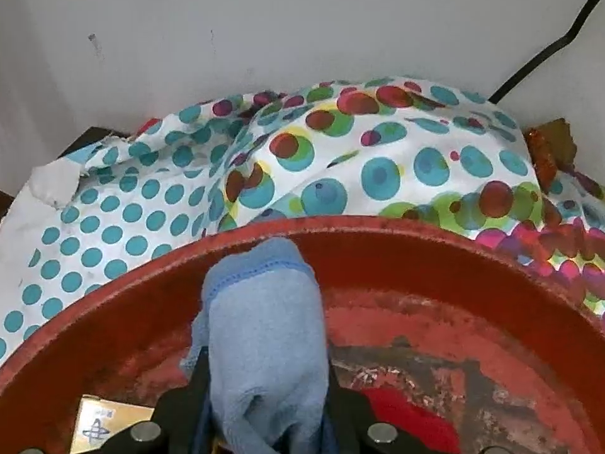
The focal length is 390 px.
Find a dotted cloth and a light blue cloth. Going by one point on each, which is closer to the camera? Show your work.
Dotted cloth: pixel (118, 223), depth ~ 40.0 cm
Light blue cloth: pixel (266, 349), depth ~ 8.6 cm
Compare the depths: 8.6 < 40.0
Closer: light blue cloth
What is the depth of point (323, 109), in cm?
24.4
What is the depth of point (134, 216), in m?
0.402
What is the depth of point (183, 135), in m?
0.374
